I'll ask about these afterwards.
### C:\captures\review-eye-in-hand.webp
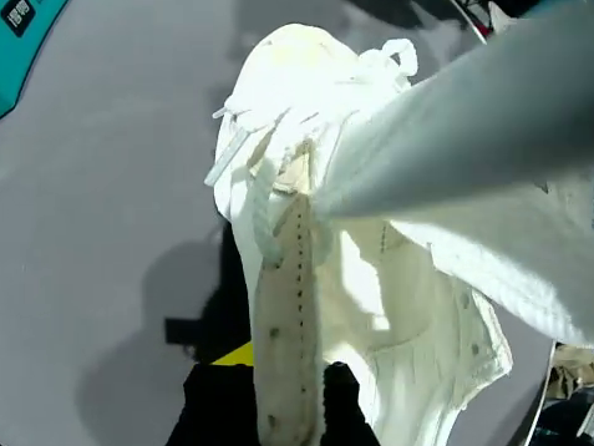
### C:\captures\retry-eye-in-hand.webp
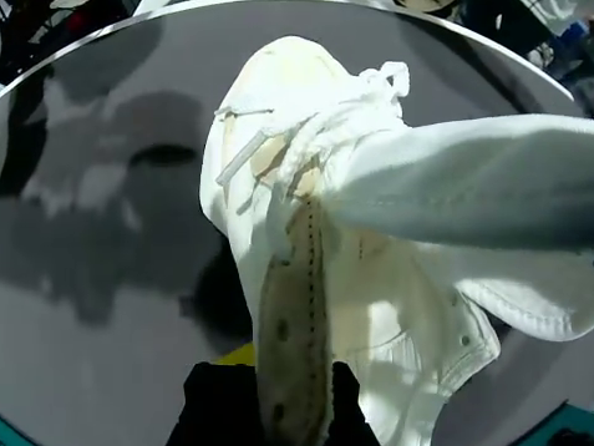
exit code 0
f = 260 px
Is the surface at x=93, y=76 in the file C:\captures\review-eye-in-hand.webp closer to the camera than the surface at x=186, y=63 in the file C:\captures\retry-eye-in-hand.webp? yes
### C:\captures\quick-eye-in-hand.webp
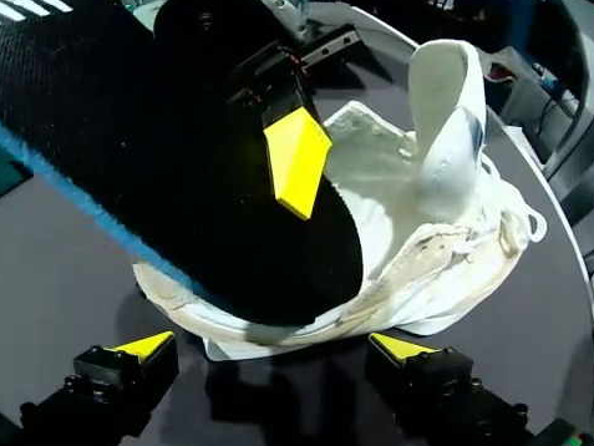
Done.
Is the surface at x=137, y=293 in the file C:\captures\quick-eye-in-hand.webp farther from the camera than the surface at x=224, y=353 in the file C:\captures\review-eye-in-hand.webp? yes
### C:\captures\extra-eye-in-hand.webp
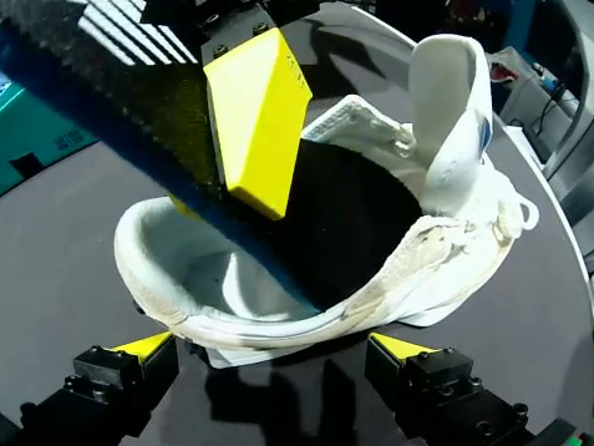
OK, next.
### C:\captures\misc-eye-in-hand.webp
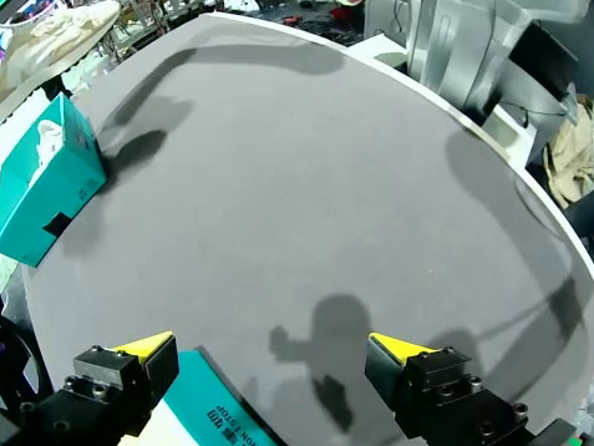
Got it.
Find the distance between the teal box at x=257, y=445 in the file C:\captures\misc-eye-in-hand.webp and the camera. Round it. 21 cm
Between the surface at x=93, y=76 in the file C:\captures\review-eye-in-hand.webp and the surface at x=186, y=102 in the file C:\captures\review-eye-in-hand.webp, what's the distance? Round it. 11 cm
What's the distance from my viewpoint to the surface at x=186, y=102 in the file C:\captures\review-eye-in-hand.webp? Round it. 16 cm
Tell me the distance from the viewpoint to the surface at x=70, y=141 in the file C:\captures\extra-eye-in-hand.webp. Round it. 26 cm
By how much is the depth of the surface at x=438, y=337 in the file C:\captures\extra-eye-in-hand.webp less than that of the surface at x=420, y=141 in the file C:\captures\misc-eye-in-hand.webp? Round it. 25 cm
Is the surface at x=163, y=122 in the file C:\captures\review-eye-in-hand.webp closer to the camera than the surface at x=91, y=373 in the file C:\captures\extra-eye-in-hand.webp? no
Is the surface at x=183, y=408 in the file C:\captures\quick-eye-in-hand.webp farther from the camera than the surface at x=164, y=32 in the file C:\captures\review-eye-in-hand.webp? no
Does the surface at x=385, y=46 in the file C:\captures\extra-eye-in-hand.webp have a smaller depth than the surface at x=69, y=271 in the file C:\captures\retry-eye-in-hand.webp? no
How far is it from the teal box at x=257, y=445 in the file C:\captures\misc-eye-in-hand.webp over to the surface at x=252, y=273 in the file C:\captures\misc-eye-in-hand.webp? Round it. 22 cm
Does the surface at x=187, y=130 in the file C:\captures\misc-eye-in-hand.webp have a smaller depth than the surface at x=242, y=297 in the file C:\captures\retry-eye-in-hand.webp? no
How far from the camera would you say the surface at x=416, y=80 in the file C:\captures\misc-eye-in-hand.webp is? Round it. 76 cm
